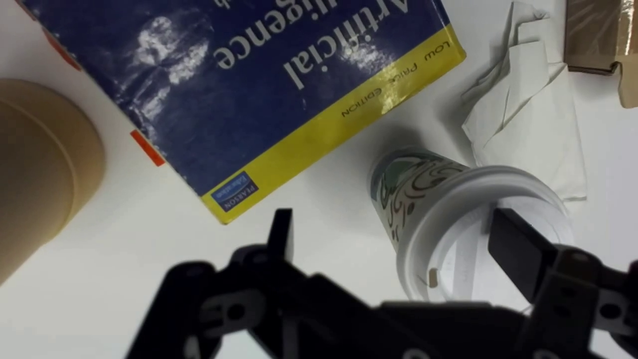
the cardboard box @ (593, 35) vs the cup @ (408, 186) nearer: The cup
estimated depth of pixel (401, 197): 21 cm
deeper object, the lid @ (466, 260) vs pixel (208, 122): Pixel (208, 122)
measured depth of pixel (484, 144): 28 cm
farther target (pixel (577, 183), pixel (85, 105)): Pixel (577, 183)
